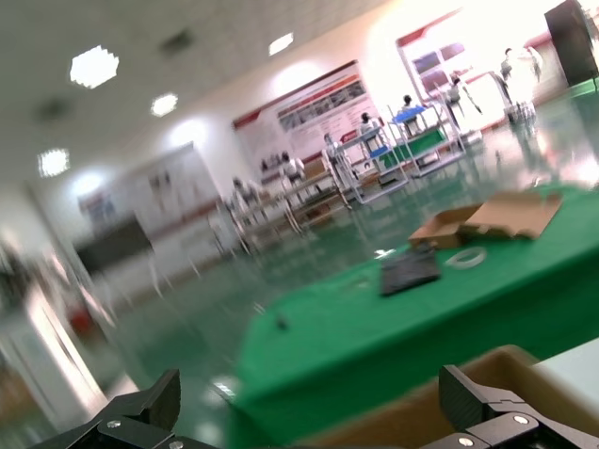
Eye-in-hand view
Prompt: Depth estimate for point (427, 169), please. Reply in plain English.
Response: Approximately 6.56 m.

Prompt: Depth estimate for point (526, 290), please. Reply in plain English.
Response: Approximately 0.82 m.

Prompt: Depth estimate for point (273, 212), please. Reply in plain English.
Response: Approximately 7.26 m.

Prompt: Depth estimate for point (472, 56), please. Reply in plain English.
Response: Approximately 6.94 m.

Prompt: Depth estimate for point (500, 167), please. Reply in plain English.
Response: Approximately 4.86 m.

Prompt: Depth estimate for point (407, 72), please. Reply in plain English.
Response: Approximately 7.18 m.

